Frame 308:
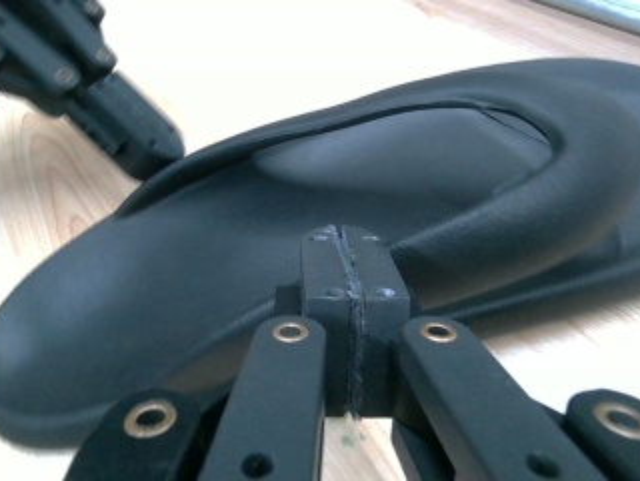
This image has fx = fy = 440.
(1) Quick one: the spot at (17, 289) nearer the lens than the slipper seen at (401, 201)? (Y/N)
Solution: N
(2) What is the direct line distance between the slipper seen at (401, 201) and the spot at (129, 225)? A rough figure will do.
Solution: 0.11 m
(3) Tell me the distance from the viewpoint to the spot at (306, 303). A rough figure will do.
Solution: 0.08 m
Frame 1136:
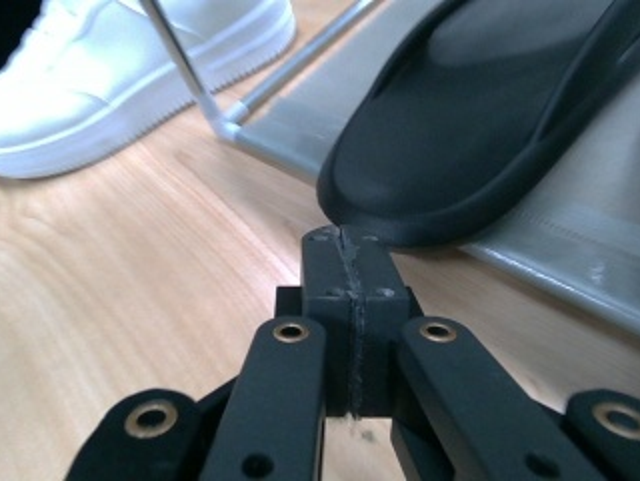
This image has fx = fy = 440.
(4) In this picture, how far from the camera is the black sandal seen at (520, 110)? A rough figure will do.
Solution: 0.18 m
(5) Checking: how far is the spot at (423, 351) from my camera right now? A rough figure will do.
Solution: 0.07 m
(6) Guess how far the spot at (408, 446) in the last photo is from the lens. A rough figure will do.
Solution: 0.07 m
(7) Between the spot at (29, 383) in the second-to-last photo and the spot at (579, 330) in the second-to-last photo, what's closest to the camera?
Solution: the spot at (579, 330) in the second-to-last photo
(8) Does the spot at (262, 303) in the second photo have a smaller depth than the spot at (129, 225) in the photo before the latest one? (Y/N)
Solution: N
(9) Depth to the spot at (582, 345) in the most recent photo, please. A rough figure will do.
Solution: 0.16 m
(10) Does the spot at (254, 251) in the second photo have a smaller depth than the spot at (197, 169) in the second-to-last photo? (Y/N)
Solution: N
